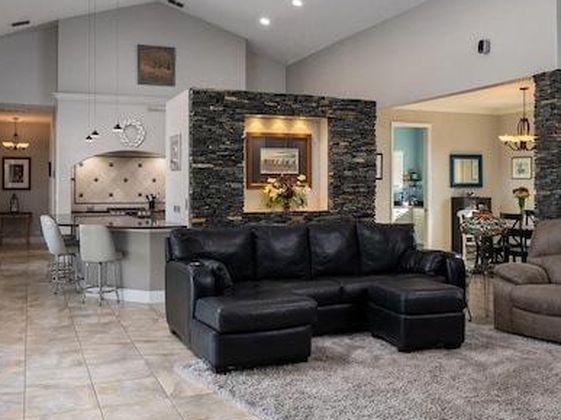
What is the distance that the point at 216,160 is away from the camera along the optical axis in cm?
720

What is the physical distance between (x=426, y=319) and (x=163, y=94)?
782 cm

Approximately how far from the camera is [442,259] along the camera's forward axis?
5.43 m

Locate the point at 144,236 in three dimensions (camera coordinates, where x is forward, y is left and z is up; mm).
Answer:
(6673, 1503, -296)

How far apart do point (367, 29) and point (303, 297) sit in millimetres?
6185

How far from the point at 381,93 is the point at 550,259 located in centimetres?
430

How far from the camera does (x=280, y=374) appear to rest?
3.95m

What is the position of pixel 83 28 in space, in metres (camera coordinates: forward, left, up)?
(10.54, 3.43, 3.16)

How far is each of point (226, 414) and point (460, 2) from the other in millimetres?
6112

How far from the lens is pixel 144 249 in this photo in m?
6.69

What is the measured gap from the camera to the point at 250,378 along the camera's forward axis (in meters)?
3.85

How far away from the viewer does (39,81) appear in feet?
35.0

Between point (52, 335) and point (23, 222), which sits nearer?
point (52, 335)

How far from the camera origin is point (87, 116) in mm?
10625

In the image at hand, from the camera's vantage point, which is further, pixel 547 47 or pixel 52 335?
pixel 547 47

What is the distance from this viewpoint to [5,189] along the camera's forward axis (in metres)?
13.5

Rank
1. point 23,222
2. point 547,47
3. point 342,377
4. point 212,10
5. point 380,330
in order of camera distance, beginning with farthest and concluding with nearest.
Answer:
point 23,222
point 212,10
point 547,47
point 380,330
point 342,377

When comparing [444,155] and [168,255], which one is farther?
[444,155]

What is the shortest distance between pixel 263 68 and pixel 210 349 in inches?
347

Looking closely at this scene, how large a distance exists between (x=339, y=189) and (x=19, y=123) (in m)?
8.82

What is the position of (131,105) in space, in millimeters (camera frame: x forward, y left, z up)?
(10865, 2676, 1880)

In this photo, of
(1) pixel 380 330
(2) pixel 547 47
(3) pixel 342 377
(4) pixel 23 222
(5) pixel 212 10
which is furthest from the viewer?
(4) pixel 23 222

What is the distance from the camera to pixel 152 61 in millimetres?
10990
